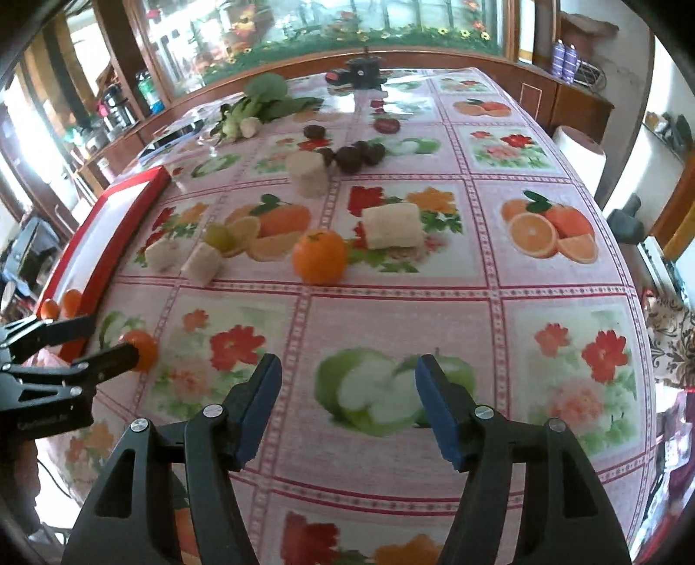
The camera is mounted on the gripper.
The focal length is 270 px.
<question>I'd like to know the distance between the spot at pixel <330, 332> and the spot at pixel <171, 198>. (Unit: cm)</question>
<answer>29.3 cm or so.</answer>
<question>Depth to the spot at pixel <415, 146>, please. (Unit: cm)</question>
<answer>I'd estimate 25.2 cm.</answer>
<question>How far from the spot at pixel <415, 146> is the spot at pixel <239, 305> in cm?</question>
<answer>roughly 23.6 cm</answer>
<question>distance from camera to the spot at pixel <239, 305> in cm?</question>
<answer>Somewhere near 17.9 cm.</answer>
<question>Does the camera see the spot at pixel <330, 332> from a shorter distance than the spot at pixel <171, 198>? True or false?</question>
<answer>True</answer>
